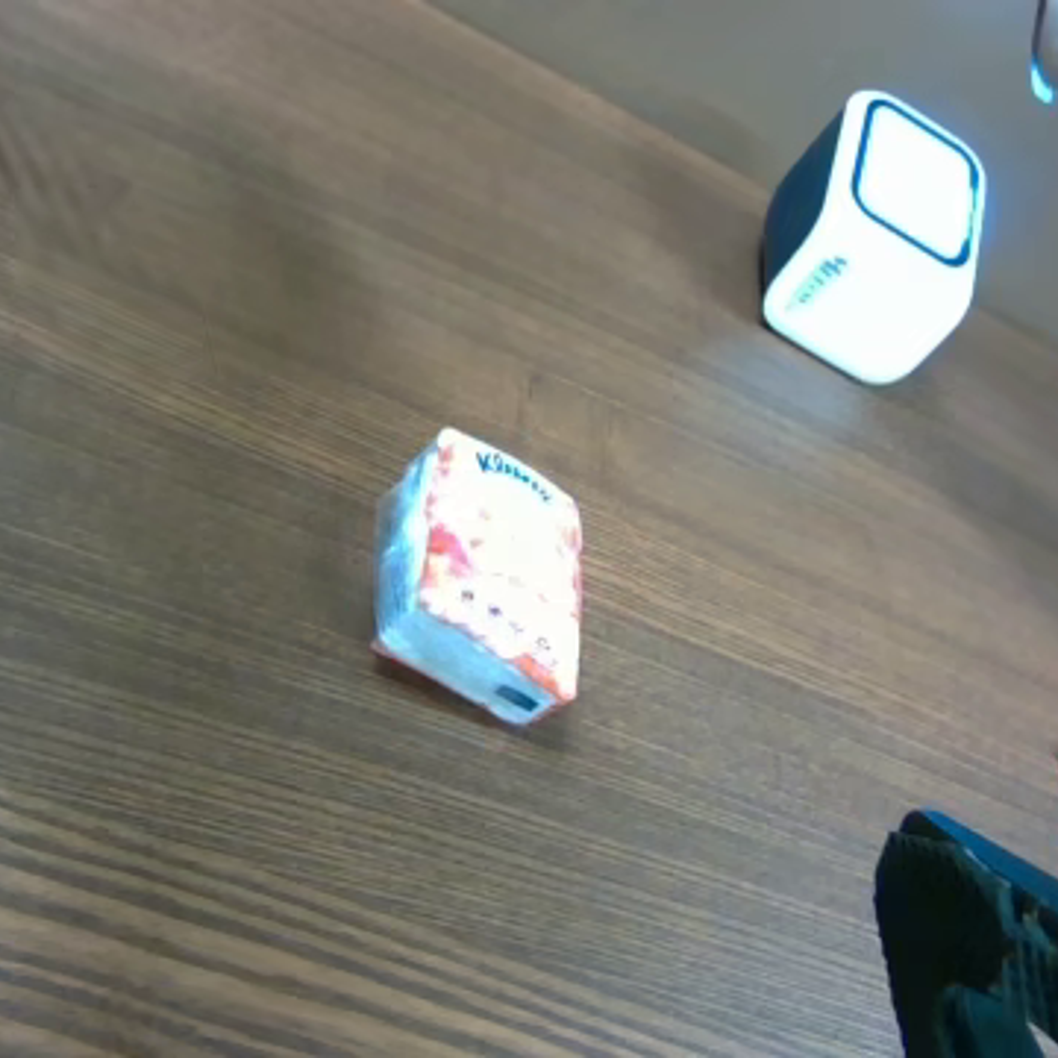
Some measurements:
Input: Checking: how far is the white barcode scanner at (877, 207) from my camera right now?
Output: Approximately 17.8 in.
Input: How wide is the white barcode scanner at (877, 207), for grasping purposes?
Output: Approximately 4.6 in.
